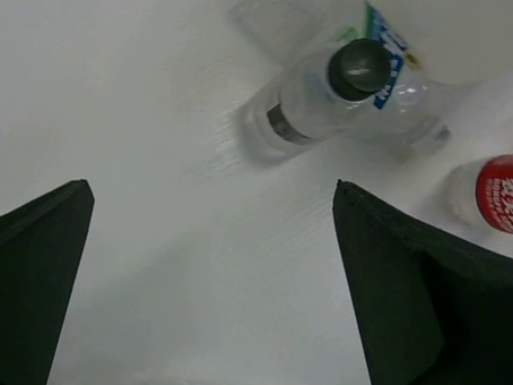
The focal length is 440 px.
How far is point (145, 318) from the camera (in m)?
0.342
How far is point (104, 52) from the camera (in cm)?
36.3
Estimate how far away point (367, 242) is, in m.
0.114
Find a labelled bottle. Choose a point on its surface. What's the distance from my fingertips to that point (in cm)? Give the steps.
Where the fingertips would meet: at (207, 192), depth ≈ 14.9 cm
Labelled bottle: at (318, 97), depth ≈ 25.2 cm
Forward = object depth - fingertip depth = 25.2 - 14.9 = 10.3 cm
Right of the fingertips ≈ 5.8 cm
Down from the fingertips ≈ -4.1 cm
Total distance = sqrt(forward^2 + right^2 + down^2) = sqrt(10.3^2 + 5.8^2 + (-4.1)^2) = 12.5 cm
